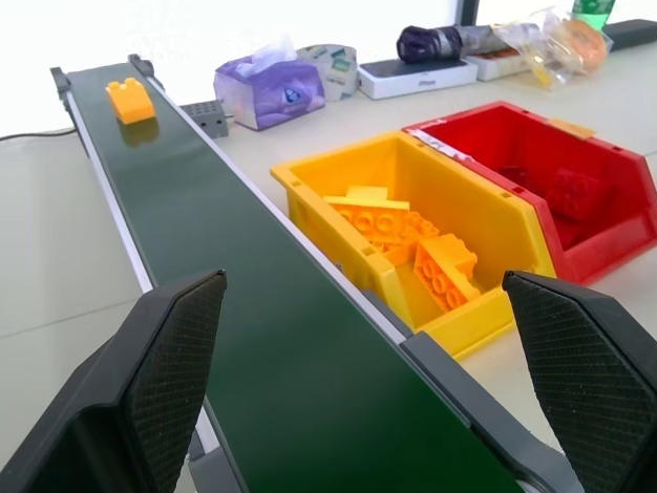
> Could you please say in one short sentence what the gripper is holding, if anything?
The gripper isn't holding anything.
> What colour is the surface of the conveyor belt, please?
Dark green
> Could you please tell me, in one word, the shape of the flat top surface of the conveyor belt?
Rectangular
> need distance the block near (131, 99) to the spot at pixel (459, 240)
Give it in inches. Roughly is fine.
13
